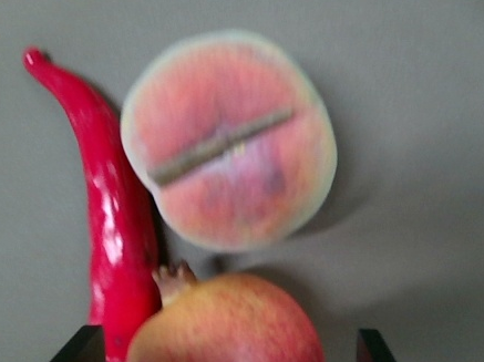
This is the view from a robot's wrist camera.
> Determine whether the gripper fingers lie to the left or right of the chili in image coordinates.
right
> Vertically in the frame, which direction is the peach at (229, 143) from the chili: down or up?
up
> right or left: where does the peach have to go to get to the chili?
left
